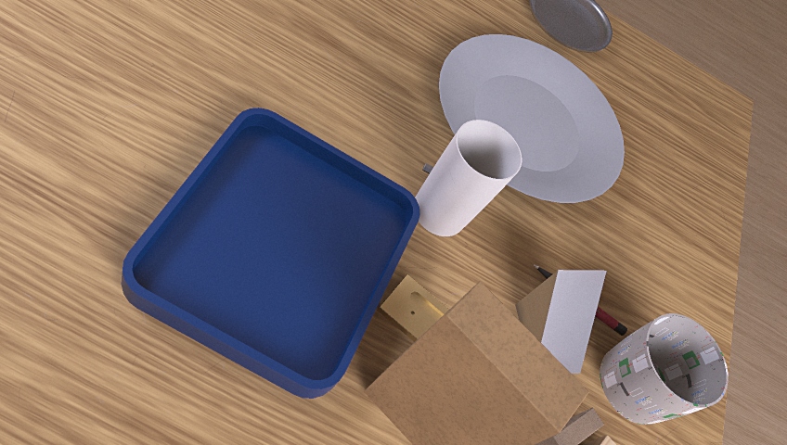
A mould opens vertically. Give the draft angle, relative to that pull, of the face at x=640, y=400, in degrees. 3 deg
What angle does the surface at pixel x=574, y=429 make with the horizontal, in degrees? 0 deg
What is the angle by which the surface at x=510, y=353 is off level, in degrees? 0 deg
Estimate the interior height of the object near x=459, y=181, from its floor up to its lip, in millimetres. 119 mm
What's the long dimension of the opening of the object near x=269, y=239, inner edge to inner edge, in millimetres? 234 mm
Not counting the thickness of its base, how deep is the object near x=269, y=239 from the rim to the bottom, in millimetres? 21 mm
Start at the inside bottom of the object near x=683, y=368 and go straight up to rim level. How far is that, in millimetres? 82 mm
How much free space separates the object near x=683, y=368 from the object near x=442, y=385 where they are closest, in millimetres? 169 mm
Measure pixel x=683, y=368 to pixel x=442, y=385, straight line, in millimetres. 346 mm
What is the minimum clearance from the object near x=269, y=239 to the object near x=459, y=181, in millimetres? 8 mm
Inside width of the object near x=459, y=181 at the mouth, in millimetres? 70 mm
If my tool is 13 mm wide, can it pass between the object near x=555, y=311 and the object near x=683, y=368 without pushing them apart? yes
